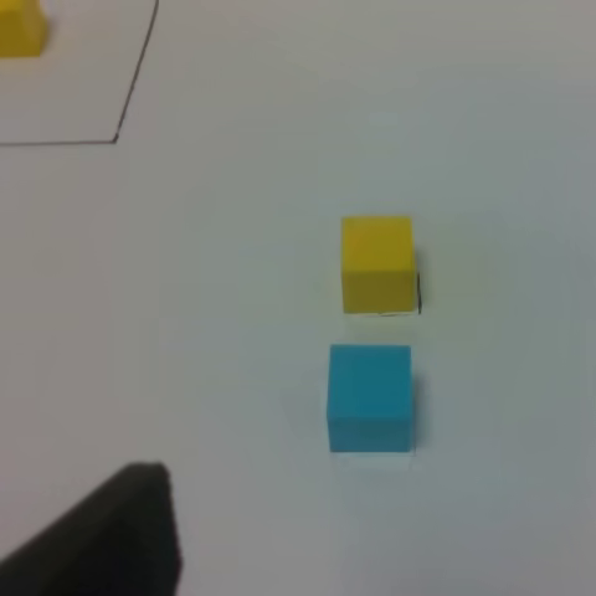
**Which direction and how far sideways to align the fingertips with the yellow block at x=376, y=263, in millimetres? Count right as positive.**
-6

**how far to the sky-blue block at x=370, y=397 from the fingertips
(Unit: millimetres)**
147

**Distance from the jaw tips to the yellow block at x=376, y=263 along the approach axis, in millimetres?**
182

